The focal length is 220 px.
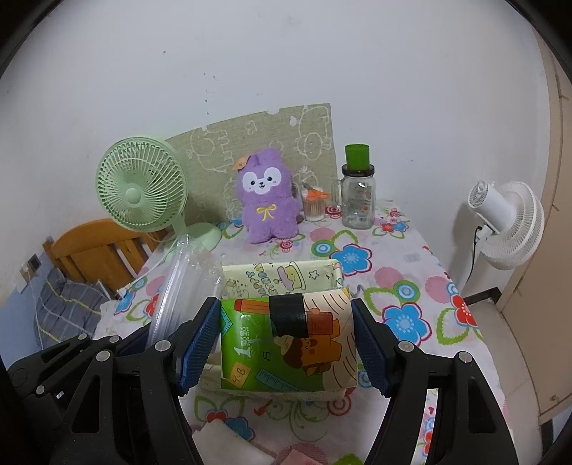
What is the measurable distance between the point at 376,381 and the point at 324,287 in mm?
224

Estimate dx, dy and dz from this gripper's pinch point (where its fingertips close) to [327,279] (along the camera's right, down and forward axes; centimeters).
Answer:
(5.6, 1.0, 15.7)

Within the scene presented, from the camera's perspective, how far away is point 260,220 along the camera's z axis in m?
0.480

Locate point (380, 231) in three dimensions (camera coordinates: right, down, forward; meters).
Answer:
(0.217, -0.029, 0.463)

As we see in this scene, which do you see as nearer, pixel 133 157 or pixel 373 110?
pixel 133 157

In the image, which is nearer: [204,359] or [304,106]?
[204,359]

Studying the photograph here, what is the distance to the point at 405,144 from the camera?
1.602 feet

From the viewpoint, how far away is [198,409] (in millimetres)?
216

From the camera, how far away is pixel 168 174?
0.356 metres

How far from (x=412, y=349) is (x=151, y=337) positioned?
0.129 meters

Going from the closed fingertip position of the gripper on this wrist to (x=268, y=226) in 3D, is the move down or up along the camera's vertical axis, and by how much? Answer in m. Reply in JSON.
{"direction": "up", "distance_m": 0.077}

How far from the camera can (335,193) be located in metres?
0.578

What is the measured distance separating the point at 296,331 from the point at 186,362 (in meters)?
0.053

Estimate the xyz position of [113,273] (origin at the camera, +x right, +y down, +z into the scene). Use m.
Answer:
(-0.755, 0.128, 0.750)

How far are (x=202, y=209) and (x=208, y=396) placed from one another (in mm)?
515

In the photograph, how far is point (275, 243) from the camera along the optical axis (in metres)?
0.499

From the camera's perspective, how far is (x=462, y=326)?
0.234 metres

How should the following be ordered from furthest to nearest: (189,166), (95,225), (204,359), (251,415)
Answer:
(95,225), (189,166), (251,415), (204,359)

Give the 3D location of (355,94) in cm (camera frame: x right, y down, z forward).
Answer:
(17.5, -36.7, 42.6)

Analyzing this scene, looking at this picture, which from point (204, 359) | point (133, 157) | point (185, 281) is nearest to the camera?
point (204, 359)

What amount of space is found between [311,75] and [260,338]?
54.6 cm

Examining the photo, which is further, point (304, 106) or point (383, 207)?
point (383, 207)

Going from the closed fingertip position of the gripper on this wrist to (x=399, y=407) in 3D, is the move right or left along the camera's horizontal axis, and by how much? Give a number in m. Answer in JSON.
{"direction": "right", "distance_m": 0.032}

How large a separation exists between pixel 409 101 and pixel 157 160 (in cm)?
60.7

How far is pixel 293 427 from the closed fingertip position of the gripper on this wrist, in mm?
185

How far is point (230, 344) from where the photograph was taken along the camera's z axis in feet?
0.330

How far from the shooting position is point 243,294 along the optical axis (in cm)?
31.7
